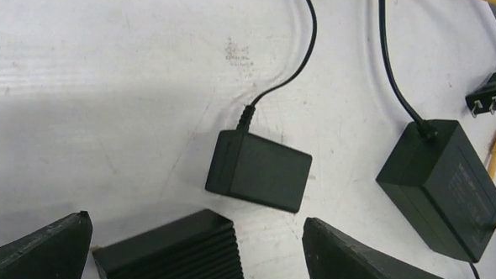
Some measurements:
Comparing distances from the fingertips to the small black adapter at (433,179) and to the plug at (490,99), the shorter one belongs to the small black adapter.
Relative to the jaws, the side-to-side position of the black ribbed rectangular switch box at (171,273) is 0.012 m left.
